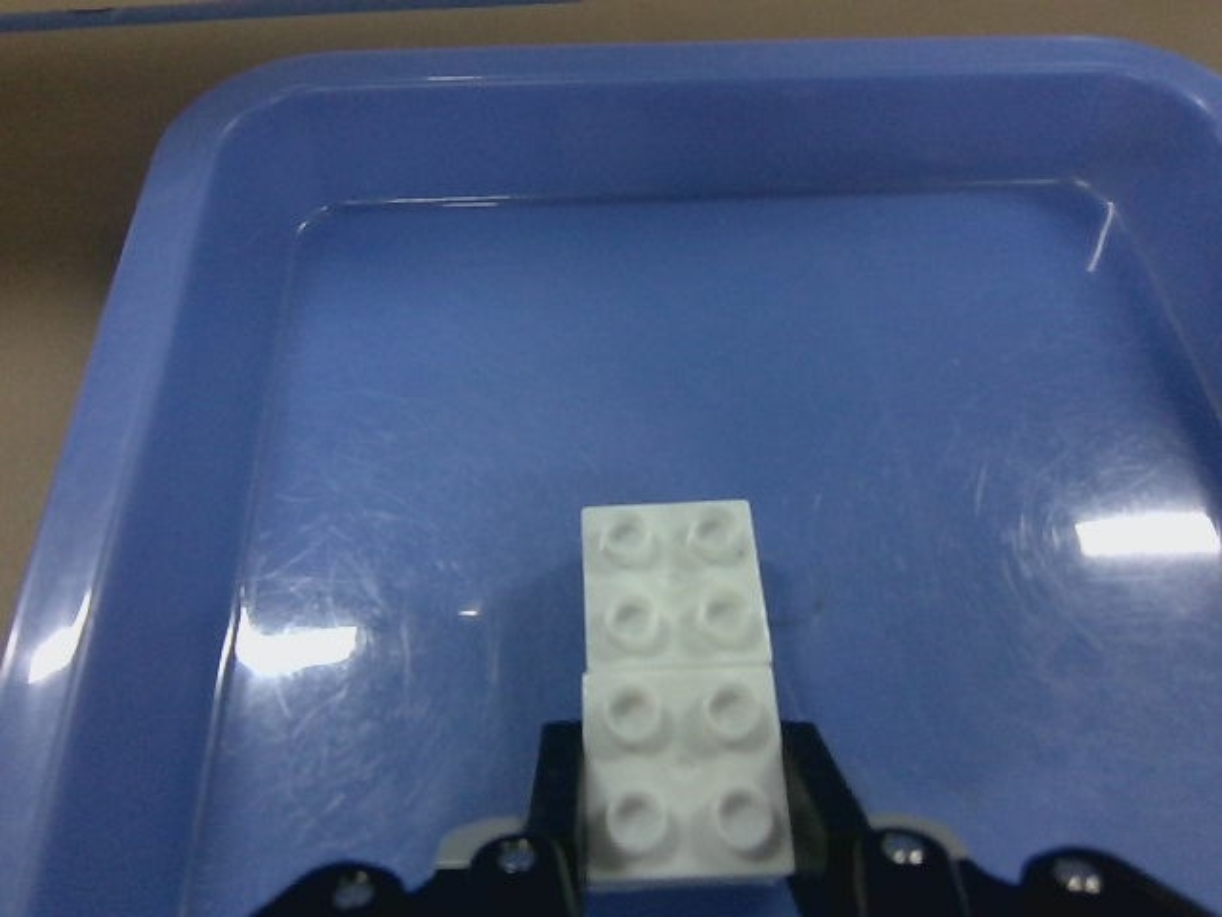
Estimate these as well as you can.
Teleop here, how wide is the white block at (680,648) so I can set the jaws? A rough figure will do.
I'd put it at 3cm.
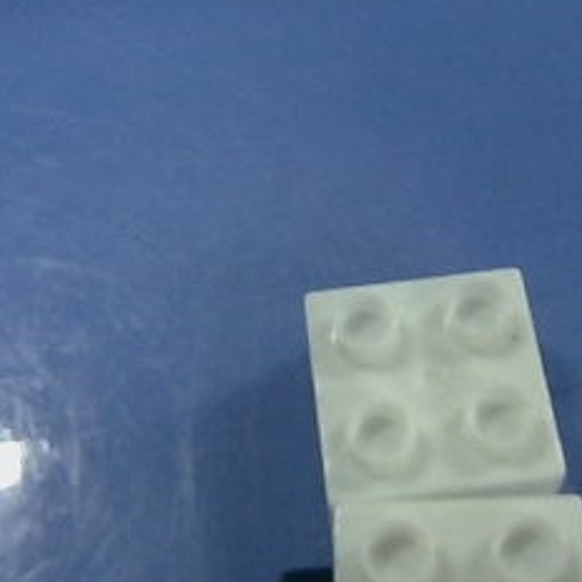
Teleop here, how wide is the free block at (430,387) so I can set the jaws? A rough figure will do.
I'd put it at 3cm.
